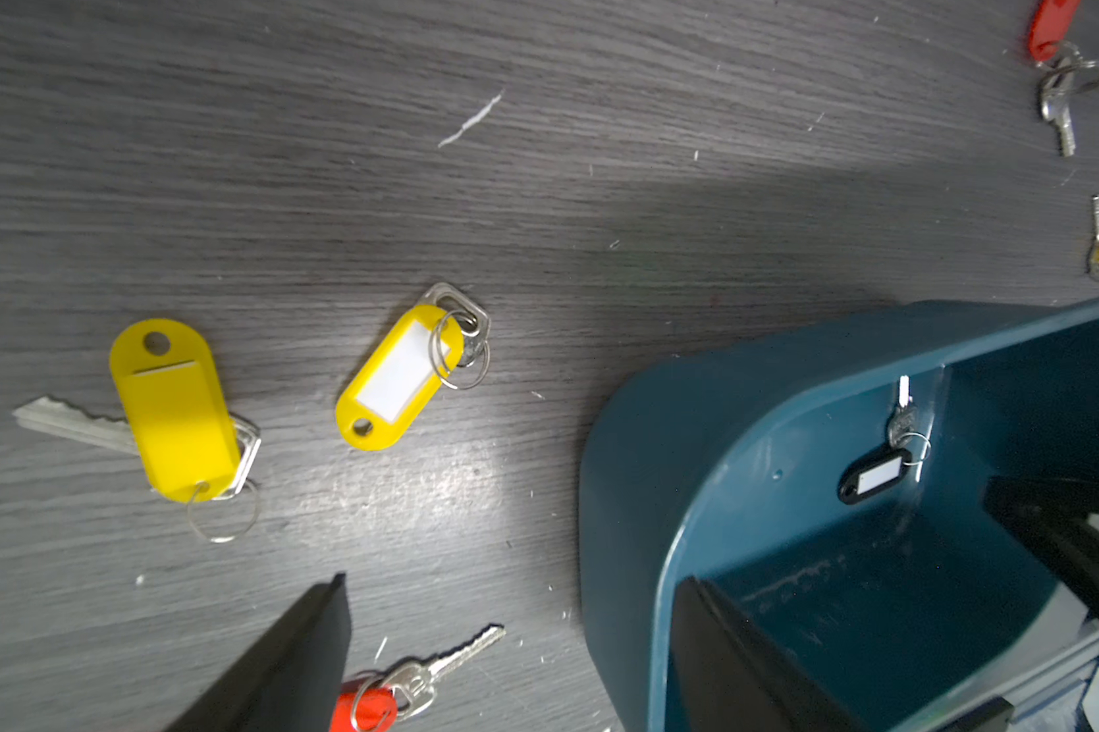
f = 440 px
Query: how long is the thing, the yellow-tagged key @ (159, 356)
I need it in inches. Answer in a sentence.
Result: It comes to about 1.9in.
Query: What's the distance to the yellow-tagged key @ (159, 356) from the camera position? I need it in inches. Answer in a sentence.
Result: I'd estimate 4.5in.
